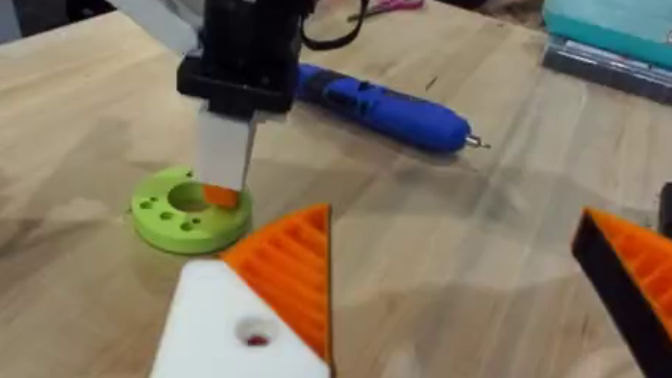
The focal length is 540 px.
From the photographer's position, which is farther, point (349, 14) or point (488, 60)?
point (349, 14)

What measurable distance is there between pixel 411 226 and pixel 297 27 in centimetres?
20.7

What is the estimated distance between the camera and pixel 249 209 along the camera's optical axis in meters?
0.412

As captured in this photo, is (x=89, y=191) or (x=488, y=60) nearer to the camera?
(x=89, y=191)

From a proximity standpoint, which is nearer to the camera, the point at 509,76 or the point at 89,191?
the point at 89,191

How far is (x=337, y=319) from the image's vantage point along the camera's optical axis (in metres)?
0.359

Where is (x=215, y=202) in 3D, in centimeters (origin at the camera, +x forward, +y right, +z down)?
(38.6, -8.6, 1.0)

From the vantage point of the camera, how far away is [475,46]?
81.6 cm

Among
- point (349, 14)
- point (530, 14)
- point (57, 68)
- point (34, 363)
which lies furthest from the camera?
point (530, 14)

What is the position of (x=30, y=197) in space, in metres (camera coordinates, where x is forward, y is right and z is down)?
(0.409, -0.234, 0.007)

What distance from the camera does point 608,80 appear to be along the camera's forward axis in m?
0.751

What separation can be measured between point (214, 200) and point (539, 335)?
24.6 cm

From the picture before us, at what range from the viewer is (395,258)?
16.35 inches

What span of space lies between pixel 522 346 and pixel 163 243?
0.256m

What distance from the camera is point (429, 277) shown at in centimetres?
40.2

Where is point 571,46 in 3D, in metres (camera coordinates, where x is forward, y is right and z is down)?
(0.781, 0.336, -0.203)

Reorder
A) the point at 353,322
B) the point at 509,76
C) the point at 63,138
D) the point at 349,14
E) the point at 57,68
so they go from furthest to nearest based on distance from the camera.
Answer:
the point at 349,14, the point at 509,76, the point at 57,68, the point at 63,138, the point at 353,322

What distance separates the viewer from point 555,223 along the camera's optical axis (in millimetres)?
481

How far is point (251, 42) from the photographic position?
29.9 cm

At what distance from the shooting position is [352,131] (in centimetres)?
56.1

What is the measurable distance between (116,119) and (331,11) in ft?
1.464

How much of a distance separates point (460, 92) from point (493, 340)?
38.7 centimetres

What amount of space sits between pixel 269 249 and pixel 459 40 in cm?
73.1
